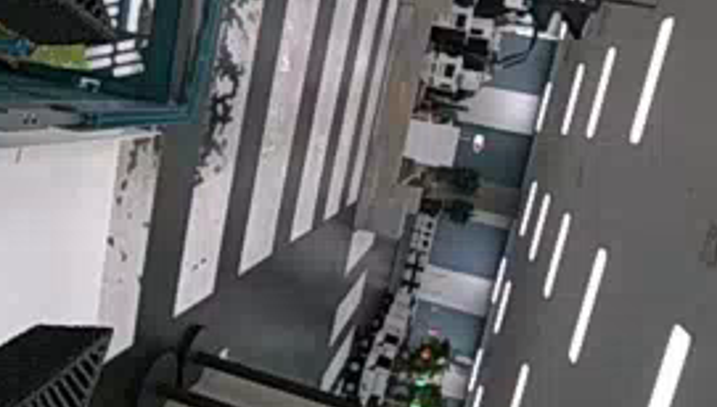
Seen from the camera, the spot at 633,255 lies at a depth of 526.4 cm.
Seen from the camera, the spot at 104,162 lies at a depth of 56.9 cm.
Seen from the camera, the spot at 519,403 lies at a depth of 844.1 cm.
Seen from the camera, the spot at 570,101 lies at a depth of 1063.4 cm.
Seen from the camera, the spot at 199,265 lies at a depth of 271.4 cm.
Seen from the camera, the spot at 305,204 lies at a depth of 435.8 cm.
